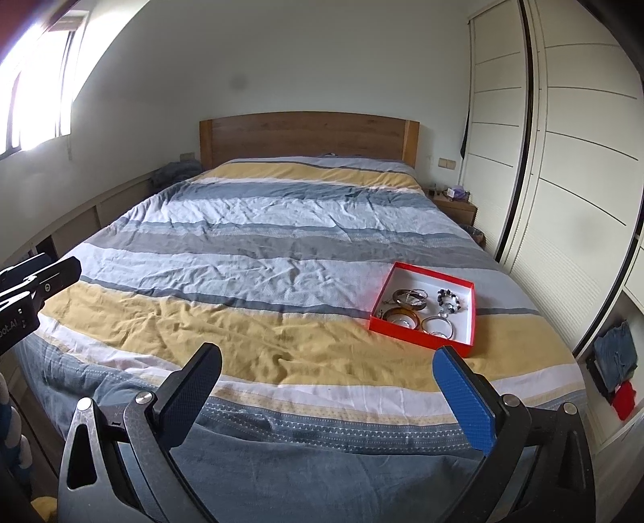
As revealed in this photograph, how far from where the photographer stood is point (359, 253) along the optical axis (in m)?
0.701

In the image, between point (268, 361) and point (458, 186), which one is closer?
point (268, 361)

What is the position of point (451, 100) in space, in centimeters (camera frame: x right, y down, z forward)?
(107.3, -151.2, 156.9)

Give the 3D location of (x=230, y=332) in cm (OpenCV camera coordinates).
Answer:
(-17.9, 10.8, 42.3)

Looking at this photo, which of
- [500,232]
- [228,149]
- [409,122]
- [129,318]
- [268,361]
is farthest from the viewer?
[228,149]

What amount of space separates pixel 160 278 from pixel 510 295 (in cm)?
95.1

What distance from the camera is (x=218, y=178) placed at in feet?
4.925

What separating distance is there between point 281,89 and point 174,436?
2227mm

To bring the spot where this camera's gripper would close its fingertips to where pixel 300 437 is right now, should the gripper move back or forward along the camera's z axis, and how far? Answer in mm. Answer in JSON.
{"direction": "forward", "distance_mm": 149}

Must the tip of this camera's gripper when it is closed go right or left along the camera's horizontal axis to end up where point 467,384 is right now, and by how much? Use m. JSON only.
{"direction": "right", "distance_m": 0.052}

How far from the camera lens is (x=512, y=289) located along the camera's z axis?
58.3 cm

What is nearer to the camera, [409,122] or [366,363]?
[366,363]

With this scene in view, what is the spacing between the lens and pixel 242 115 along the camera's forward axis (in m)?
1.680

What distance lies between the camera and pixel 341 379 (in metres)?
0.361

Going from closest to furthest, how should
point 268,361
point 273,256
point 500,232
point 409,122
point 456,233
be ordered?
1. point 268,361
2. point 273,256
3. point 456,233
4. point 500,232
5. point 409,122

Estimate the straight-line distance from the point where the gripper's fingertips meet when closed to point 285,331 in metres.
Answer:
0.334

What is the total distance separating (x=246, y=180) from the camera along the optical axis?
4.774 feet

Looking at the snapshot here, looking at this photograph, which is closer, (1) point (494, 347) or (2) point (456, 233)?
(1) point (494, 347)

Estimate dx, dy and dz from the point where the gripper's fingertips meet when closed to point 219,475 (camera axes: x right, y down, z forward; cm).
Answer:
(-12.4, 19.2, 6.3)

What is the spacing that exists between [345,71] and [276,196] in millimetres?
1360

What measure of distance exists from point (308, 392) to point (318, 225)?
644 millimetres

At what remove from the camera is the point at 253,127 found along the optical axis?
173.7 cm

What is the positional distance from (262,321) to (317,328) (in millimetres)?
108

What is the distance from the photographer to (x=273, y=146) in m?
1.821

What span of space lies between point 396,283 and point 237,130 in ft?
6.342

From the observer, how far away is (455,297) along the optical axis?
52.5 cm

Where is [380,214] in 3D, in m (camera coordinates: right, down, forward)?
(0.230, -0.258, 1.036)
